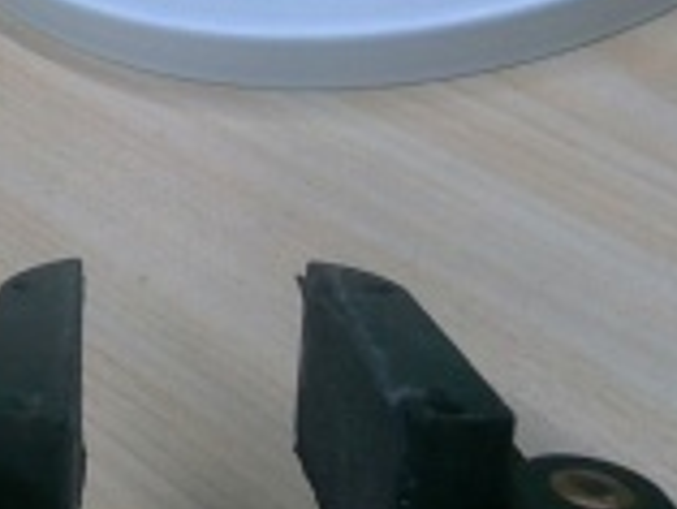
Compute the norm of the vector from the point at <558, 135> to the point at <463, 6>. Use millimeters. Use a full sentence.
The real-world distance between the point at <558, 135> and the point at <463, 6> is approximately 26 millimetres.
closer one? the point at <463, 429> / the point at <502, 62>
Use a full sentence.
When the point at <463, 429> and the point at <502, 62> are compared by distance to the camera, the closer is the point at <463, 429>.
Length of the straight line joining the point at <502, 62> and the point at <623, 217> (millimeters)? Use a full sentence.
The distance from the point at <502, 62> to the point at <623, 217> is 34 millimetres.
How far does the camera sit from the point at <463, 6> (millimeters)? Use a full sentence.
The photo places the point at <463, 6> at a depth of 161 millimetres.
nearer the camera? the point at <381, 317> or the point at <558, 135>
Use a full sentence.
When the point at <381, 317> and the point at <558, 135> are compared by distance to the camera, the closer is the point at <381, 317>.
